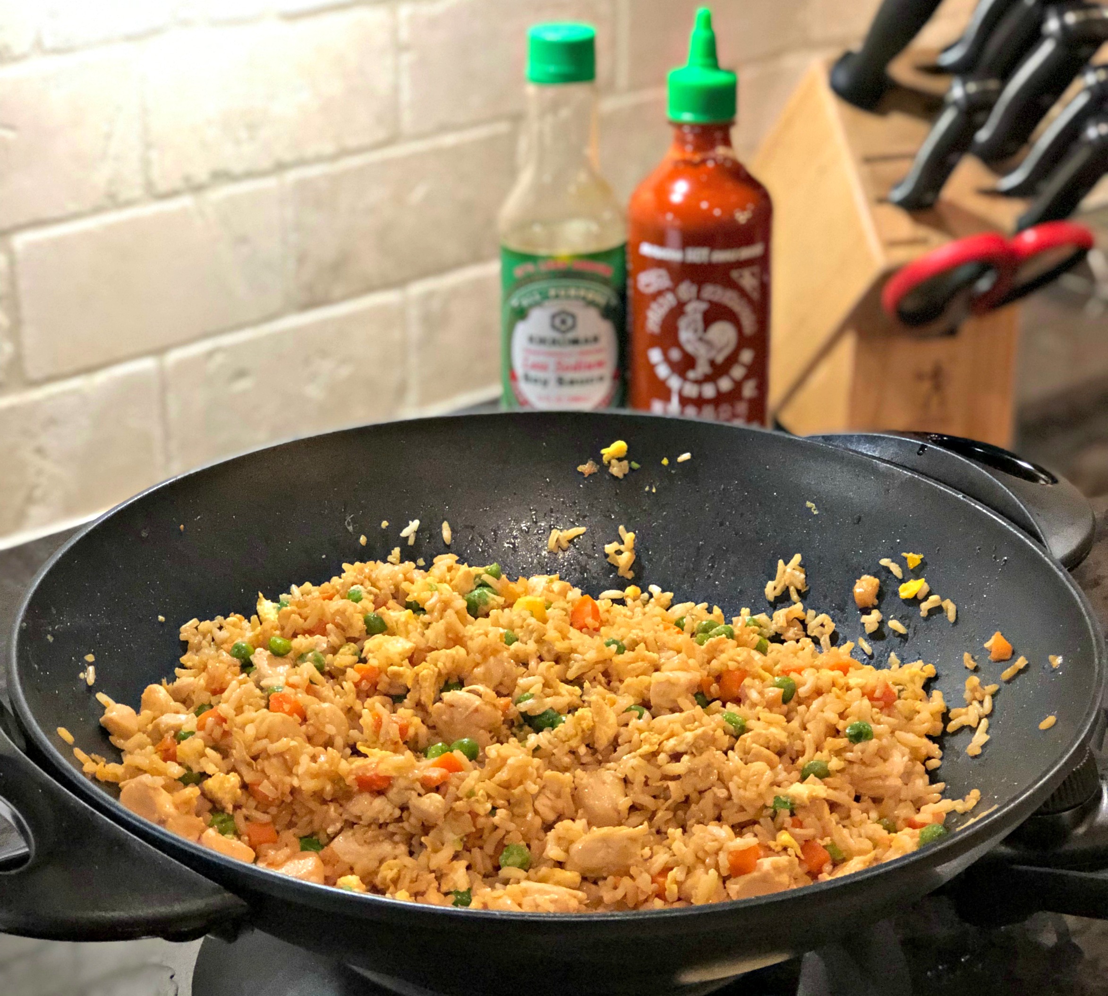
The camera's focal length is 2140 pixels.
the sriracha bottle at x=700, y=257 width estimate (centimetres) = 5.9
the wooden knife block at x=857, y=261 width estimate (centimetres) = 12.3
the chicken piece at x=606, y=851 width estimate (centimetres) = 1.6
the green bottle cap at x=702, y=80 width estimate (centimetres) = 2.8
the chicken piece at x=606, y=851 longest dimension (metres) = 0.027
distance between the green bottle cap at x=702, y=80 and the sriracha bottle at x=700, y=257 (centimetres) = 7.3
